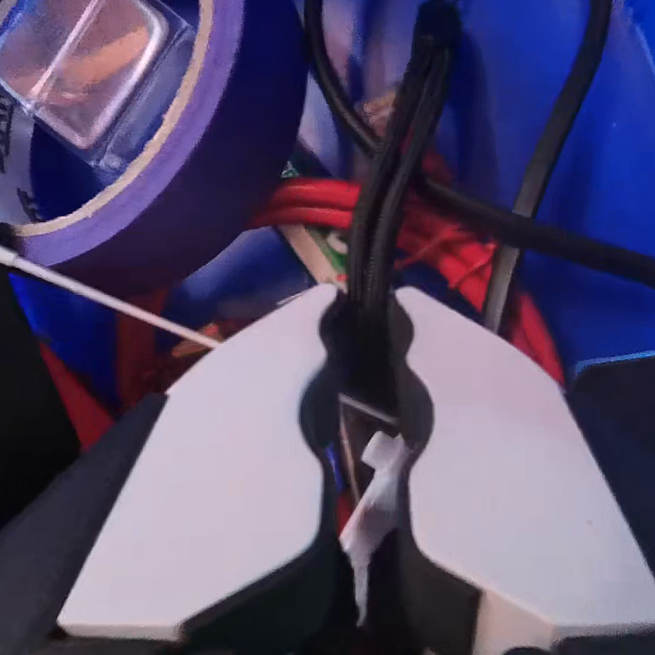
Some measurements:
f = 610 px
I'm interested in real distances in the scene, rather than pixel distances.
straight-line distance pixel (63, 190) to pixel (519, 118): 12.7 cm
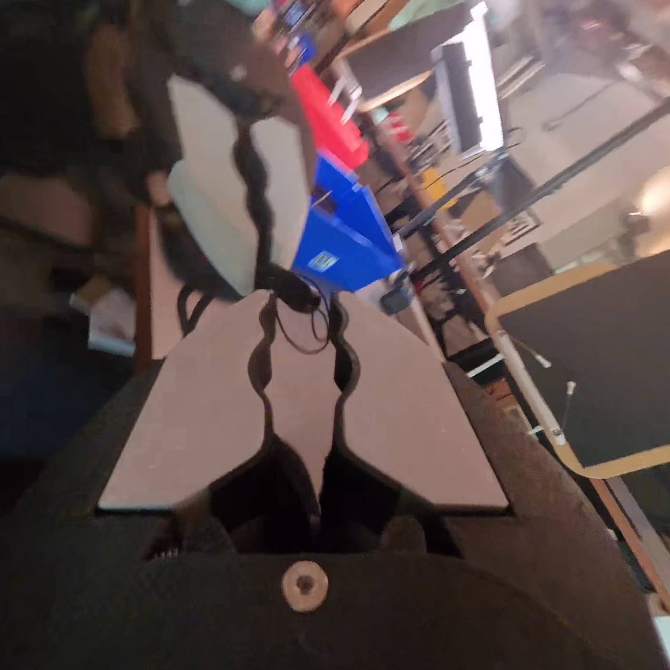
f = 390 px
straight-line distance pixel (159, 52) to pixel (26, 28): 15.0 cm
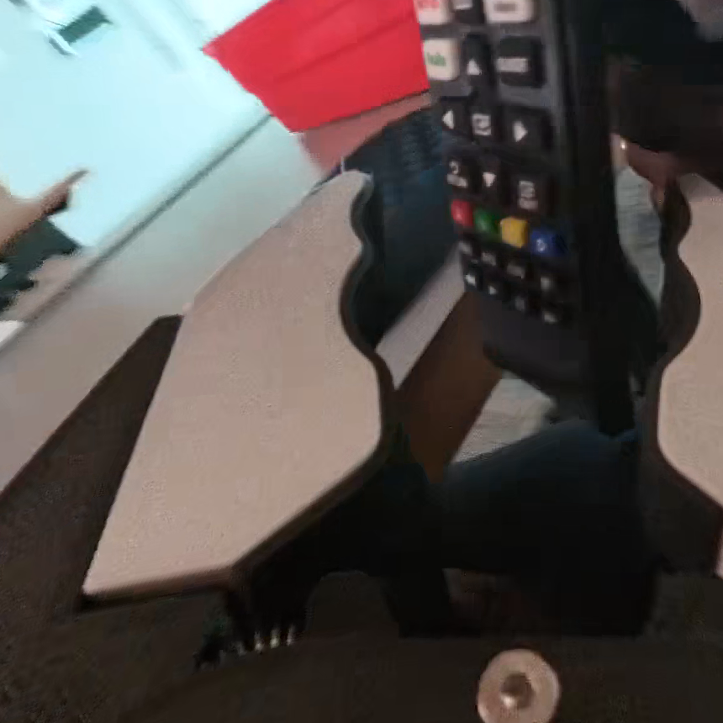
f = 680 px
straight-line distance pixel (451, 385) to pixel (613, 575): 9.5 cm
